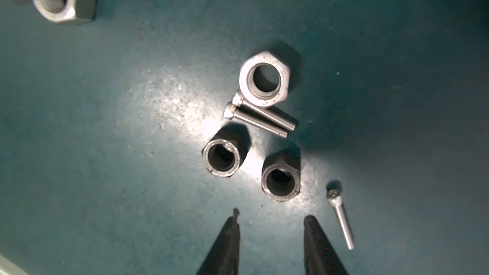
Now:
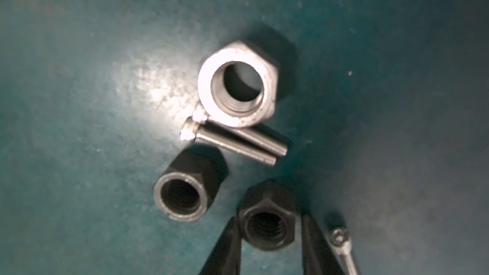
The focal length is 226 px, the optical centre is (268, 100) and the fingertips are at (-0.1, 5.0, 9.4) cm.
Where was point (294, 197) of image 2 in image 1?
[300, 163]
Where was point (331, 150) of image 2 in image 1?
[326, 128]
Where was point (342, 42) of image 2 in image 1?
[332, 53]
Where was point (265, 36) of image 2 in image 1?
[281, 48]
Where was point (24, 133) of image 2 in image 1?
[112, 114]
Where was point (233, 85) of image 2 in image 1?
[259, 82]
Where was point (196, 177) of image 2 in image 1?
[233, 142]
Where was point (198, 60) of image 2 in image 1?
[237, 64]
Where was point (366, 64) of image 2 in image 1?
[348, 67]
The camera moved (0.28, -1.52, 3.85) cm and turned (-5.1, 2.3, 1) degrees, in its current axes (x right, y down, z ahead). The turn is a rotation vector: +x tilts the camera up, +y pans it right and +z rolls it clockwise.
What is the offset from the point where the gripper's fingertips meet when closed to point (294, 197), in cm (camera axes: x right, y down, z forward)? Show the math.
Match in image 1: (300, 163)
Lens distortion: small
Corrected for the turn = (300, 163) rotated by (5.1, -2.3, -1) degrees = (291, 141)
Disparity in y = 141 − 197 = -56 px
Pixels from centre = 141 − 100 = 41 px
Depth = (focal length × move down − pixels from centre × move ahead) ÷ disparity = (226 × (-1.52) − 41 × 3.85) ÷ (-56) = (-343.52 − 157.85) ÷ (-56) = -501.37 ÷ (-56) = 9.0 cm
Right of the camera ≈ 1.0 cm
Down from the camera ≈ 3.6 cm
From the fingertips = (right, down, depth) − fingertips = (1.0, 3.6, 9.0) − (-0.1, 5.0, 9.4) = (1.1, -1.4, -0.4) cm
If I closed now, would that point be between the fingertips? maybe
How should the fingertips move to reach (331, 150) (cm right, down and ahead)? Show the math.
Match in image 1: (326, 128)
Lens distortion: small
Corrected for the turn = (326, 128) rotated by (5.1, -2.3, -1) degrees = (316, 107)
Disparity in y = 107 − 150 = -43 px
Pixels from centre = 107 − 100 = 7 px
Depth = (focal length × move down − pixels from centre × move ahead) ÷ disparity = (226 × (-1.52) − 7 × 3.85) ÷ (-43) = (-343.52 − 26.95) ÷ (-43) = -370.47 ÷ (-43) = 8.6 cm
Right of the camera = (x − centre x) × depth ÷ focal length = (331 − 268) × 8.6 ÷ 226 = 2.4 cm
Down from the camera = (y − centre y) × depth ÷ focal length = (150 − 100) × 8.6 ÷ 226 = 1.9 cm
From the fingertips = (right, down, depth) − fingertips = (2.4, 1.9, 8.6) − (-0.1, 5.0, 9.4) = (2.5, -3.1, -0.8) cm
If I closed now, would that point be between the fingertips? no
